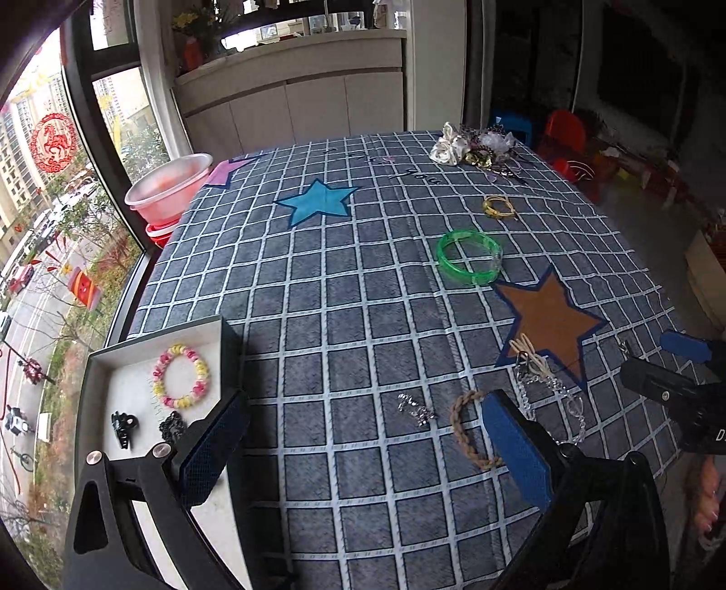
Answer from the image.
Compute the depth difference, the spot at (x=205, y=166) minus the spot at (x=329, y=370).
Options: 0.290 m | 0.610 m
0.610 m
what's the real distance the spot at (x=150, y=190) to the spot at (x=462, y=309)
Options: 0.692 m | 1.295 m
1.295 m
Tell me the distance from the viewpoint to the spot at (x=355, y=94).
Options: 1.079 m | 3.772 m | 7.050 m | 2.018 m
1.079 m
